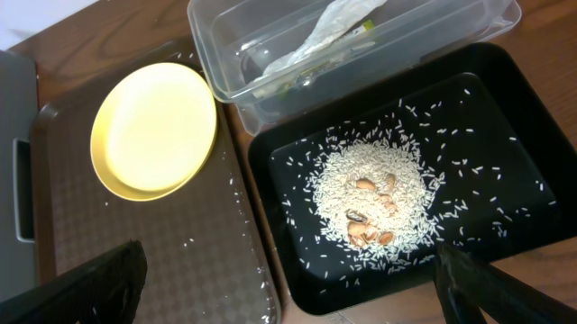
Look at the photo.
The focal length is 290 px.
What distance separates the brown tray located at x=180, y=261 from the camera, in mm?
Roughly 341 millimetres from the viewpoint.
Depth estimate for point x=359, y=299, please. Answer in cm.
Estimated at 27.3 centimetres.
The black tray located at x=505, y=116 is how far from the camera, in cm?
Its depth is about 29.1 centimetres.
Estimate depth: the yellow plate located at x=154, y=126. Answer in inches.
15.3 inches or so.
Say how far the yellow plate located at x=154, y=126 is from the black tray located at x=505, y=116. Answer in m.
Roughly 0.408 metres in a straight line.
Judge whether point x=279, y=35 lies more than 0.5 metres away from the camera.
No.
